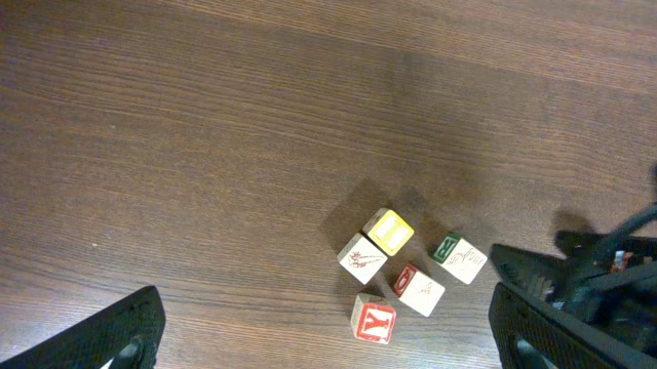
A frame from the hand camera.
farther object (pixel x=146, y=316 | pixel x=133, y=151):
pixel x=133, y=151
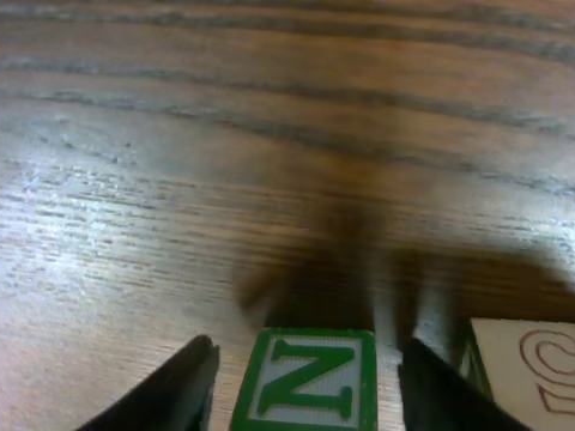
farther object (pixel x=294, y=49 | pixel x=24, y=234):
pixel x=24, y=234
